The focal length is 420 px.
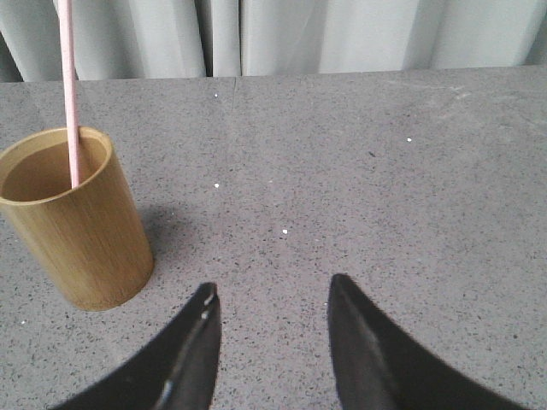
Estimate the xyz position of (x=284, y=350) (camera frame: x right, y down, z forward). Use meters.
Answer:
(0.010, 0.118, 0.319)

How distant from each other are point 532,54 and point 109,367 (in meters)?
0.687

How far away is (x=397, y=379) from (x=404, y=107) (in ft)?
1.727

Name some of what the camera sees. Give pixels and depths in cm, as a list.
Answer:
- chopstick (68, 90): 30.6 cm
- bamboo holder (72, 222): 27.3 cm

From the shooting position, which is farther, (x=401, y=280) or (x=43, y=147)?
(x=401, y=280)

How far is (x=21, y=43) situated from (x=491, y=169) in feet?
2.078

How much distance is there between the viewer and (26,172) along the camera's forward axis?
307mm

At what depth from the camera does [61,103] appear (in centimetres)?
57.5

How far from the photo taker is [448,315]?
0.336 metres

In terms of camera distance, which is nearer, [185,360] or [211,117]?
[185,360]

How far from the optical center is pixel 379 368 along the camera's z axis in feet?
0.230

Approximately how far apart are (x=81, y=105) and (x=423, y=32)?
0.484m

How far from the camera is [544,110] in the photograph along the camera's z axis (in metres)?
0.534

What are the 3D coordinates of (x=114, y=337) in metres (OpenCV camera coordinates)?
(-0.122, 0.111, 0.329)

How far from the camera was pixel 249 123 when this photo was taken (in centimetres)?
53.3

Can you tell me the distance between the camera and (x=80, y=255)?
0.294 metres

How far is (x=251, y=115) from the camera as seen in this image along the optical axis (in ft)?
1.790

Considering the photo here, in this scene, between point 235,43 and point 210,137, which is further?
point 235,43
